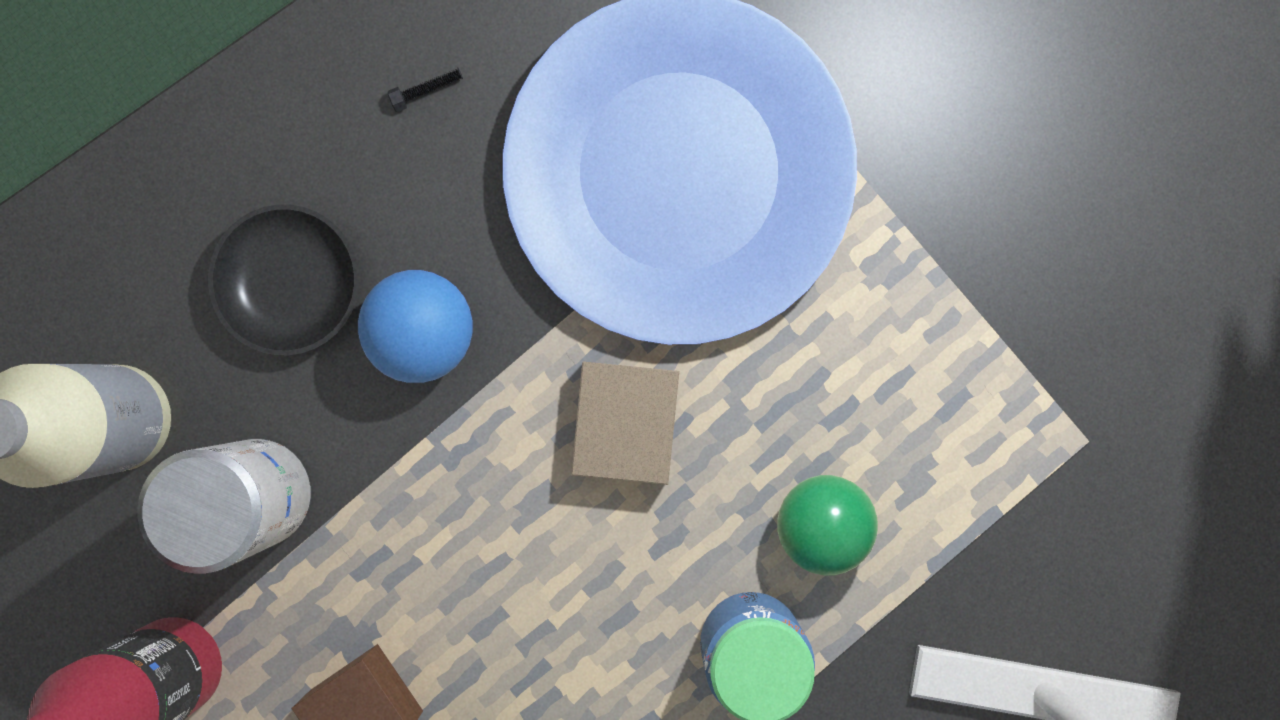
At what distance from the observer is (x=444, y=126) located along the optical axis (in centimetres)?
88.6

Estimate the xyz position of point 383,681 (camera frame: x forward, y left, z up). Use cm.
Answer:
(84.4, 15.0, -18.8)

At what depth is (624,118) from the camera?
2.887 feet

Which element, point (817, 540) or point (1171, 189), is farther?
point (1171, 189)

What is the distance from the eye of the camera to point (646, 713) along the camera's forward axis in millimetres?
882

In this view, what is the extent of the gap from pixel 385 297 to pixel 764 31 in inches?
10.84

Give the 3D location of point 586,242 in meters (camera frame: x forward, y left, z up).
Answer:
(0.875, 0.032, 0.071)

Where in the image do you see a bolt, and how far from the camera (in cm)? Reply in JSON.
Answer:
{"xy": [417, 91], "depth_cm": 87.8}

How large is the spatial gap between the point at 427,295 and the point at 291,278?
108 mm

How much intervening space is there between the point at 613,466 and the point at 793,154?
21.8 centimetres

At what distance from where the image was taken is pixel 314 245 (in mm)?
881

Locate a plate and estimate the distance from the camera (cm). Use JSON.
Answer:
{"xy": [679, 168], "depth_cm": 88.0}

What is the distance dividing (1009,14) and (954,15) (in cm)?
3.4

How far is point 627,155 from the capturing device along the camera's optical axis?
0.880 meters

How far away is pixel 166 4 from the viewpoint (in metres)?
1.702

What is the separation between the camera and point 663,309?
2.851 feet

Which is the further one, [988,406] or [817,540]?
[988,406]

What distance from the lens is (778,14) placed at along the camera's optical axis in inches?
34.91
